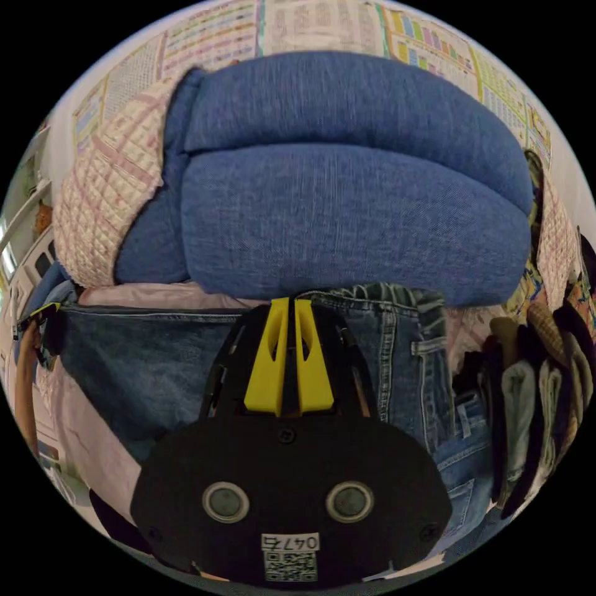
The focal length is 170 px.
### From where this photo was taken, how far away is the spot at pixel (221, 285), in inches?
Approx. 18.0 inches

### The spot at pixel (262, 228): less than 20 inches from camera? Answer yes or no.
Yes

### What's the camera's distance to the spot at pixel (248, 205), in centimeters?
Approx. 33.1 centimeters

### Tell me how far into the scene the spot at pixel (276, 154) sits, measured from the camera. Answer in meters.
Approx. 0.304 meters

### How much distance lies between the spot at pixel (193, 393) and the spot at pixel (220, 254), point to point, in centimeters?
Approx. 33.3 centimeters

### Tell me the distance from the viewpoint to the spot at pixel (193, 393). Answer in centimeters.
Approx. 32.7 centimeters

